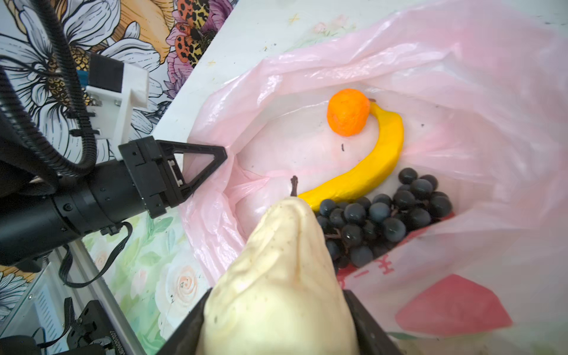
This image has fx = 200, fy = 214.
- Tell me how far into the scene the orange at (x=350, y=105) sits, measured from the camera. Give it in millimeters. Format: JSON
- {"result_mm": 229}
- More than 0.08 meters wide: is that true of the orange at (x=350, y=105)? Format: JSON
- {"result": false}
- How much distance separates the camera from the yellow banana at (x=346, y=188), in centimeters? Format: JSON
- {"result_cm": 21.9}
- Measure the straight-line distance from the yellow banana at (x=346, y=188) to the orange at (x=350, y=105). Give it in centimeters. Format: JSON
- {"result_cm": 9.0}
